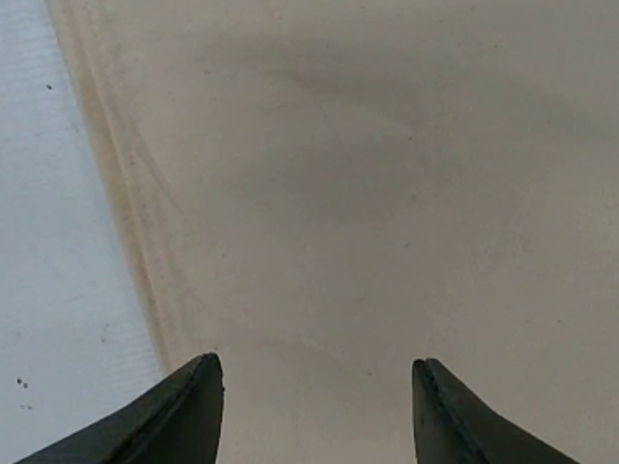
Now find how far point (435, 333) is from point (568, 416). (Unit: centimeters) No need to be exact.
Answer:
roughly 7 cm
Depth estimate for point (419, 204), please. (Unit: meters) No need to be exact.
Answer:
0.24 m.
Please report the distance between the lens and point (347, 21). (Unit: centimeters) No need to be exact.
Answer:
Close to 23 cm.
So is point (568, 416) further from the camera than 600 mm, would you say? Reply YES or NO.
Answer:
NO
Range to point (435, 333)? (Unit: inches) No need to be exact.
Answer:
That's 10 in.
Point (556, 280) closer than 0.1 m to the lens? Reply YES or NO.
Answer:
NO
